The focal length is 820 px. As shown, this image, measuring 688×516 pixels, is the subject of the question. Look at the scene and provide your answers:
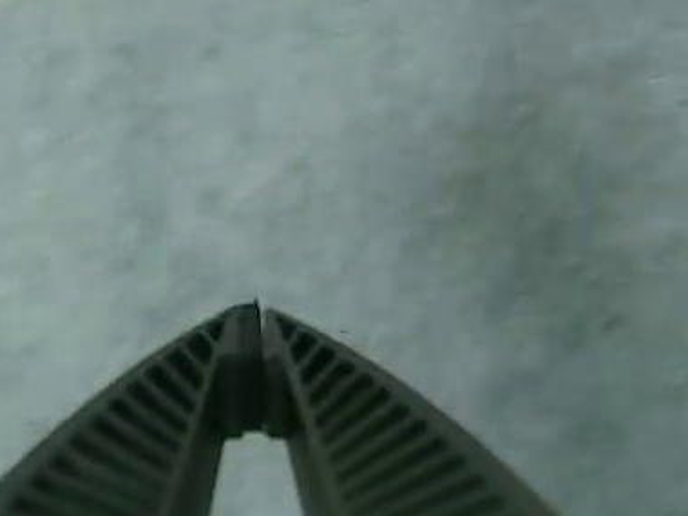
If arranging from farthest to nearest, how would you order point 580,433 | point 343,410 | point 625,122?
point 625,122
point 580,433
point 343,410

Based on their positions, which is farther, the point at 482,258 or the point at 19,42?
the point at 19,42

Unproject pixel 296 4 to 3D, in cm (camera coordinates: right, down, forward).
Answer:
(-2.1, -11.4, 36.0)

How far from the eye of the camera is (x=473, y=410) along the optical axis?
0.31 metres

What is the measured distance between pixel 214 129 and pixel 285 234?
57mm

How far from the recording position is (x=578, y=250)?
32.2 centimetres

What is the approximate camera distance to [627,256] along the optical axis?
1.050 ft

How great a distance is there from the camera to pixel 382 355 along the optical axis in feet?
1.03

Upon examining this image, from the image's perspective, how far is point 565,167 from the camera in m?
0.33

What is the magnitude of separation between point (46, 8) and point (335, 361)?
0.31 metres

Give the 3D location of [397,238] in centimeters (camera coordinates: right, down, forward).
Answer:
(2.1, -0.8, 32.8)

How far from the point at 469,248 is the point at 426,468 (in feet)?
0.77

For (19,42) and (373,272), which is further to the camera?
(19,42)

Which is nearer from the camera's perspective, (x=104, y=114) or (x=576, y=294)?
(x=576, y=294)

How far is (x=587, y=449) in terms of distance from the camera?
0.30m

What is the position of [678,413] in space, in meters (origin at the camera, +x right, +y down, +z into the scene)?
(0.119, 0.055, 0.304)

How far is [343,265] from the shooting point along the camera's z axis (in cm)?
32.6

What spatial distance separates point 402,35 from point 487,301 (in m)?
0.12

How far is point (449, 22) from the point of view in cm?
35.2

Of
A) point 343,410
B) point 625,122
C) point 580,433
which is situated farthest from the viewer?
point 625,122

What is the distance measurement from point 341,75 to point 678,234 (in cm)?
14.9

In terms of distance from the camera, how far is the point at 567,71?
1.123 ft

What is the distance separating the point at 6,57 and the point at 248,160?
126 millimetres
